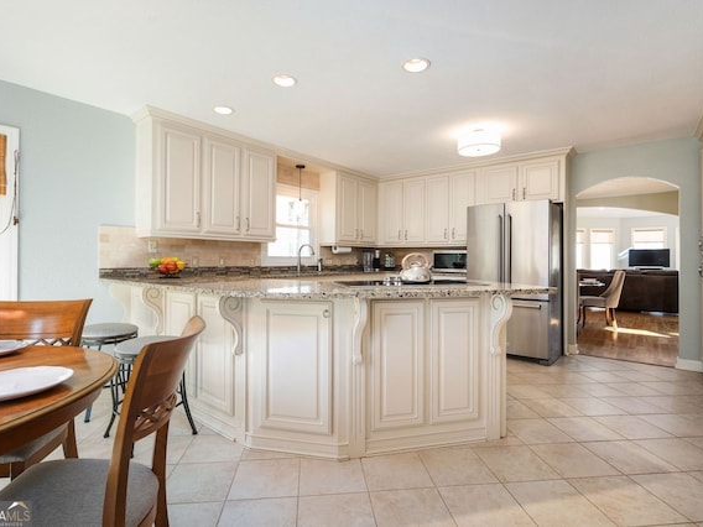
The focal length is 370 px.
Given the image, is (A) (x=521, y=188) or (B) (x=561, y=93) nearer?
(B) (x=561, y=93)

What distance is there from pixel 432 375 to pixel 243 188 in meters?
2.62

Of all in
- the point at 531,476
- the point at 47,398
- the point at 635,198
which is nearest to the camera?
the point at 47,398

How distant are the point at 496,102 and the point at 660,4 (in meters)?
1.15

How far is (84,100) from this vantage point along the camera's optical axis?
2918 millimetres

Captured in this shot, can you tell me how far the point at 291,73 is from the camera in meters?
2.48

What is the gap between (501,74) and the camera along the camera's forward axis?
8.10ft

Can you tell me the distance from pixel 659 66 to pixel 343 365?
8.93 ft

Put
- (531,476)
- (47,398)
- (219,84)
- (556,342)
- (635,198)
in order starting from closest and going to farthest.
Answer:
(47,398), (531,476), (219,84), (556,342), (635,198)

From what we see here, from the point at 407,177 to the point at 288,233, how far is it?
74.4 inches

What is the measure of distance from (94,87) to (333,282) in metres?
2.24

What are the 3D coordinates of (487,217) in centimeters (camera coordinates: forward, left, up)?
(432, -158, 54)

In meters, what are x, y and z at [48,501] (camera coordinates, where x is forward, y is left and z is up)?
(0.90, 0.74, -0.58)

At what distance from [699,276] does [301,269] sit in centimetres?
422

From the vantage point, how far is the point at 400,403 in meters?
2.10

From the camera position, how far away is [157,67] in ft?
7.89

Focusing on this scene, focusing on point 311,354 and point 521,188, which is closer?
point 311,354

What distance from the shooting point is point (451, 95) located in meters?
2.78

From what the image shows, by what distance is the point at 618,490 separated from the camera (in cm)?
176

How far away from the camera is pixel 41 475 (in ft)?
3.27

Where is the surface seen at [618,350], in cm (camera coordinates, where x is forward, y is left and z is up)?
(452, -325, -106)

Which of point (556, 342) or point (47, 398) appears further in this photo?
point (556, 342)

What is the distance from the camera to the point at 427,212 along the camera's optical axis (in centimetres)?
512
